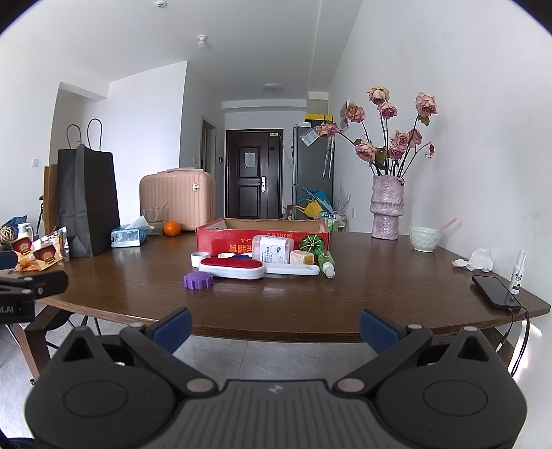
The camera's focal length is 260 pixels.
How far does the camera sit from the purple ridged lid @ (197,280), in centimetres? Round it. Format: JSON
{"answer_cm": 43}
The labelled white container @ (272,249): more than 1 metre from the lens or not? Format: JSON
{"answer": false}
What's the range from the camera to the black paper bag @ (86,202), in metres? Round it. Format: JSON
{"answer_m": 0.56}
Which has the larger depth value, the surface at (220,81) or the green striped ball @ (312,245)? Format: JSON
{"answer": "surface at (220,81)"}
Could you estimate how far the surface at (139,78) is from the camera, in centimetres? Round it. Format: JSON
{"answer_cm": 264}
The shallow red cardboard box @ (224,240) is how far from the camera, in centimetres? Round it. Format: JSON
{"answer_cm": 60}
